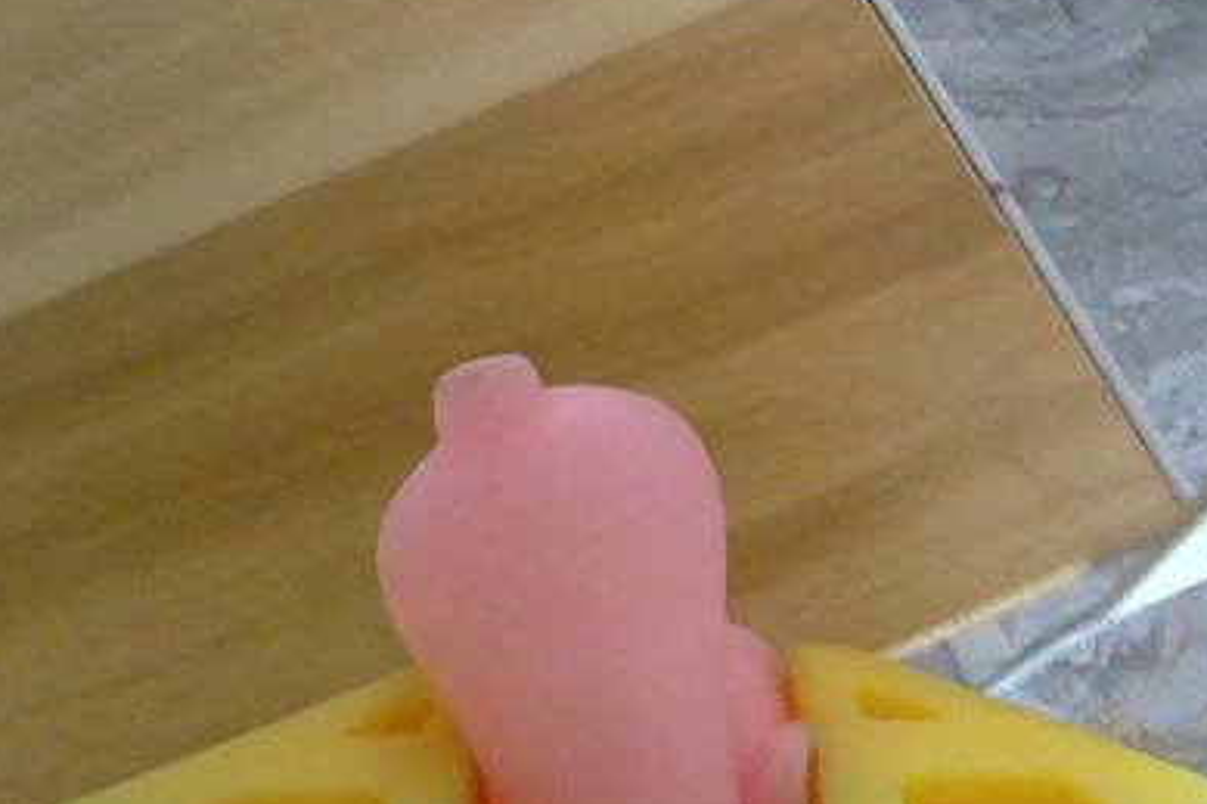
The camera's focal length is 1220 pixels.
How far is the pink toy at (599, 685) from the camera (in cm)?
8.1
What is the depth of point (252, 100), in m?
0.16
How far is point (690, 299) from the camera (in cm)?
13.8
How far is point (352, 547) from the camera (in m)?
0.13
